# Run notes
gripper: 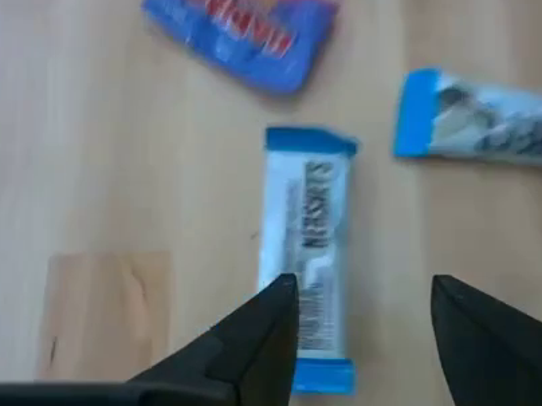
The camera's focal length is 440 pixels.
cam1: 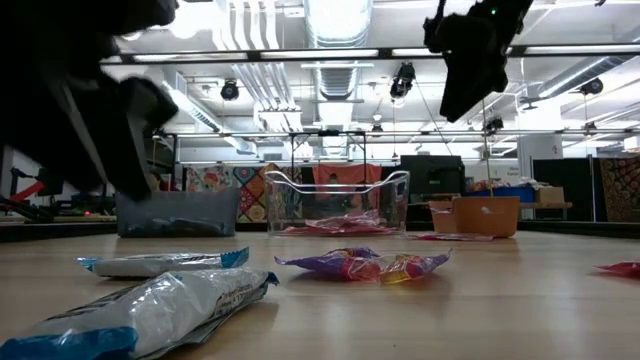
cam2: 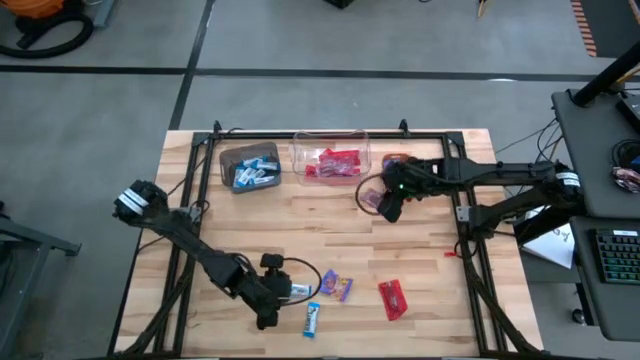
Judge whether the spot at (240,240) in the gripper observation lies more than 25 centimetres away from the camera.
nope
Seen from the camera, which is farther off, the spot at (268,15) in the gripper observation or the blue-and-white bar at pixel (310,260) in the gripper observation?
It would be the spot at (268,15) in the gripper observation.
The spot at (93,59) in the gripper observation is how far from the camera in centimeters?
Depth: 18.2 centimetres.
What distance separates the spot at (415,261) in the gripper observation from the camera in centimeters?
The spot at (415,261) in the gripper observation sits about 14.6 centimetres away.
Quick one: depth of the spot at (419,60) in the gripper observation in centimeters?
Looks like 16.7 centimetres.
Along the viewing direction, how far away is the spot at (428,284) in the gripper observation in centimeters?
14.3 centimetres from the camera.
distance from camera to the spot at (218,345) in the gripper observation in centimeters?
The camera is 6.9 centimetres from the spot at (218,345) in the gripper observation.
